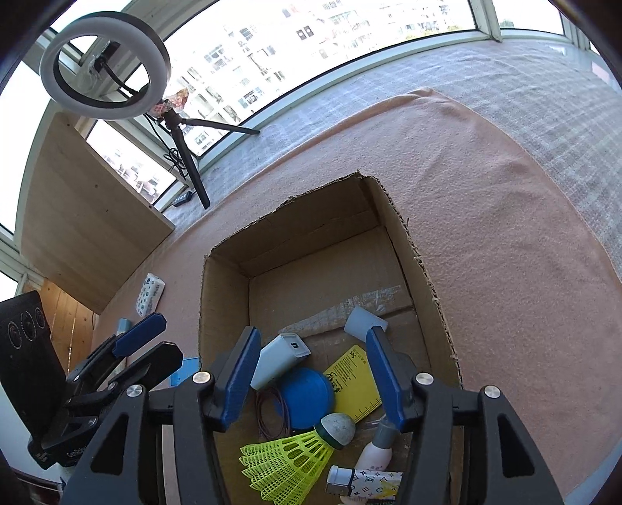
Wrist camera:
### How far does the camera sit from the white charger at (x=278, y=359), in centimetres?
Depth: 16.4 cm.

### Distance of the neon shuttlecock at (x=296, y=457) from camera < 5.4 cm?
No.

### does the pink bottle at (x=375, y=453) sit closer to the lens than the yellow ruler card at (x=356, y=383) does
Yes.

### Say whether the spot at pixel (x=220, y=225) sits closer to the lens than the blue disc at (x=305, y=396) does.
No.

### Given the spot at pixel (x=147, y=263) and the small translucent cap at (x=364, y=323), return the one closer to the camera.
The closer one is the small translucent cap at (x=364, y=323).

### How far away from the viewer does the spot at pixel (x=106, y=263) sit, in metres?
It's 0.452 m away.

